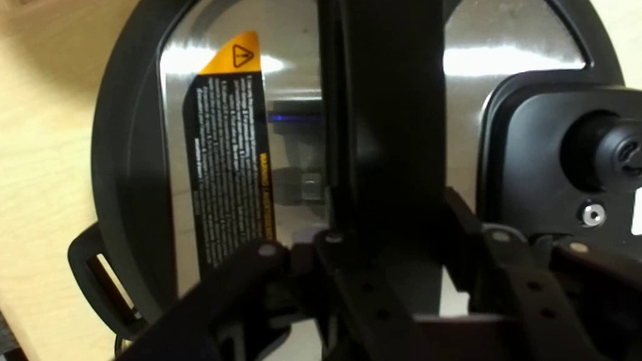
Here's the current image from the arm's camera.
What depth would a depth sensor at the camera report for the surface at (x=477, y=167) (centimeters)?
Roughly 19.7 centimeters
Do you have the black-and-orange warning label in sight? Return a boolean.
True
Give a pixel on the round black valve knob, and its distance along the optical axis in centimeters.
(x=629, y=157), 17.0 centimeters
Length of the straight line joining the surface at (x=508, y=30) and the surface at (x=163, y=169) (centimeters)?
Roughly 15.6 centimeters
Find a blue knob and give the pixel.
This photo doesn't show any blue knob.
